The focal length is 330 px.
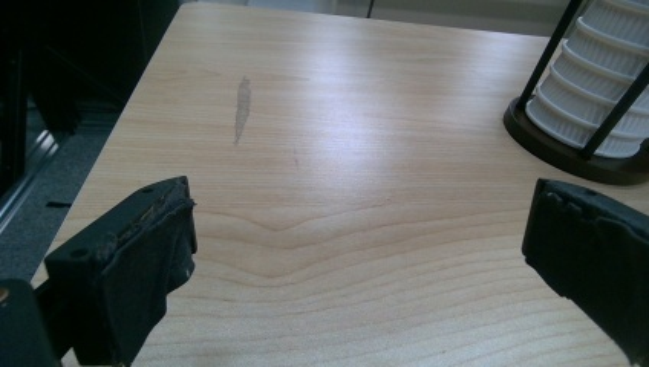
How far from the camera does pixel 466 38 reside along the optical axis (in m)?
0.436

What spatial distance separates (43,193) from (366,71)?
4.044ft

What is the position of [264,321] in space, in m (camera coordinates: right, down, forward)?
(-0.022, 0.051, 0.123)

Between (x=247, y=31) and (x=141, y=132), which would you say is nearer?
(x=141, y=132)

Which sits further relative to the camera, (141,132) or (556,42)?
(556,42)

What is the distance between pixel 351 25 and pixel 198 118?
273mm

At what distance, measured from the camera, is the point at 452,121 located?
0.259 meters

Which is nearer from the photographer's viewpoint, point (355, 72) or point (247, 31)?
point (355, 72)

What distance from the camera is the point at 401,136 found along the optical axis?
233 mm

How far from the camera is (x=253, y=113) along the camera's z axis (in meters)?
0.230

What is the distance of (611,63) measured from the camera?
0.653 feet

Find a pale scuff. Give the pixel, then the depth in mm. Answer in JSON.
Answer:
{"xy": [242, 107], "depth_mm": 233}

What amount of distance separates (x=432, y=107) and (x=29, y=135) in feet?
5.150

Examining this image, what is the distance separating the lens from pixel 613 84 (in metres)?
0.202

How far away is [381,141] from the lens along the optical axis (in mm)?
225

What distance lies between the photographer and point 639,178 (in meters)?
0.220

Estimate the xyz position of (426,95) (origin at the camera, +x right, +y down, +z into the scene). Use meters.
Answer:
(0.088, -0.076, 0.287)

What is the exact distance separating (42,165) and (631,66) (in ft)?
5.003
